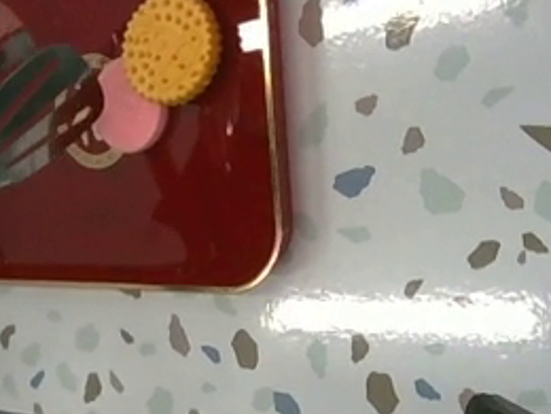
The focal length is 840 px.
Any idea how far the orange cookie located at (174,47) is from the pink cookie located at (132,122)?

4.6 cm.

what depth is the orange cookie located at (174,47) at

36.8 cm.

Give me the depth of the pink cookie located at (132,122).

39.5 cm.

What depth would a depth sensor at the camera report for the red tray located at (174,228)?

39.8 cm.

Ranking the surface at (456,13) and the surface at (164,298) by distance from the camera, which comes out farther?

The surface at (164,298).

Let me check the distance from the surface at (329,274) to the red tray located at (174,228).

8.5 cm.

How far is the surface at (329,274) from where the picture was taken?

35.4 cm.

